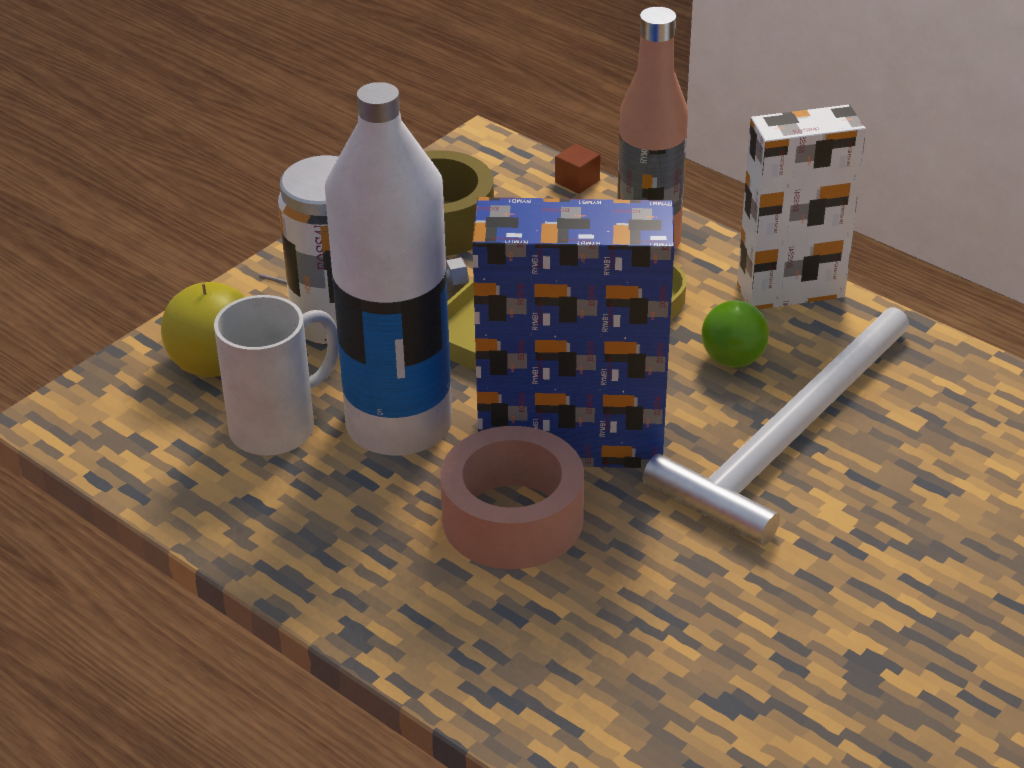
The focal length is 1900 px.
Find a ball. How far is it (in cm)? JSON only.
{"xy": [735, 333], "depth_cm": 157.5}
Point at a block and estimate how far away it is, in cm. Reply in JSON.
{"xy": [577, 168], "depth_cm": 179.9}
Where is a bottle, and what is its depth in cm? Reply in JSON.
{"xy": [654, 121], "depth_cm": 164.8}
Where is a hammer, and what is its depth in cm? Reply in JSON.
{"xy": [771, 440], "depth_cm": 150.6}
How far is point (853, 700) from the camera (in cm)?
133.0
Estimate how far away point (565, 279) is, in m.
1.401
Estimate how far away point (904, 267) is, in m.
3.283
